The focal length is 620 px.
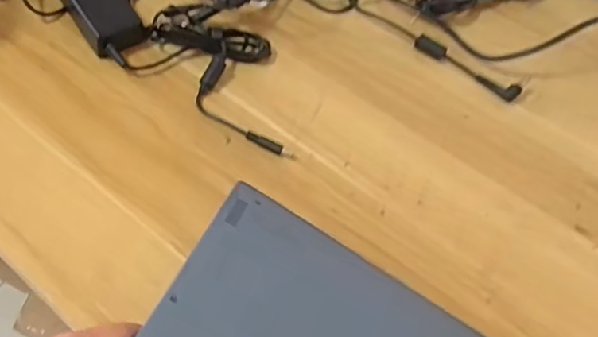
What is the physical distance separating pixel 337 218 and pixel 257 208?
0.098 meters

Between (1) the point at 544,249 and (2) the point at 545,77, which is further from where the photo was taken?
(2) the point at 545,77

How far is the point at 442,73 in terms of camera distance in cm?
58.6

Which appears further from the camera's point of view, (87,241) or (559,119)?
(559,119)

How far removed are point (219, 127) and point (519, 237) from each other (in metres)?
0.234

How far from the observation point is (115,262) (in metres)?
0.421

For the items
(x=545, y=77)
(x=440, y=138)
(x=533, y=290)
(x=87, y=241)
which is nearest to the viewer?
(x=87, y=241)

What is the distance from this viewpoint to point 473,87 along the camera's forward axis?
0.585 metres

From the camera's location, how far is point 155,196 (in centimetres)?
45.7

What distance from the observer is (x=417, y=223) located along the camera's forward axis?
495mm

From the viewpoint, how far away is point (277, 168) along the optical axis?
0.494 m

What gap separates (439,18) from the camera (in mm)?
623

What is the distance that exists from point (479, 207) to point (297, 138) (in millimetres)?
143

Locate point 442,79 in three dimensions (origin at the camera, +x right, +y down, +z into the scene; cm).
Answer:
(12.0, -8.0, 58.3)

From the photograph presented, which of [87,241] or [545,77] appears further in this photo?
[545,77]

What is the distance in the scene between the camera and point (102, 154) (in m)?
0.471

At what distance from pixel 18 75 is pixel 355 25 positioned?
12.38 inches

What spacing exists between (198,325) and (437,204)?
235 millimetres

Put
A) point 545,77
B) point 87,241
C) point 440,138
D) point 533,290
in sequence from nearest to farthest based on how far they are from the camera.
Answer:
point 87,241 → point 533,290 → point 440,138 → point 545,77

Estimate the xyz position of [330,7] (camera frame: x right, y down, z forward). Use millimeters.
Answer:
(27, -155, 608)

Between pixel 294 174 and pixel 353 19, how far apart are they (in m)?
0.191

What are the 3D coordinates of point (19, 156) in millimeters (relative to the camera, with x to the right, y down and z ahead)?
(-217, -8, 451)

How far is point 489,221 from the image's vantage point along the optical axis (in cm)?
50.7
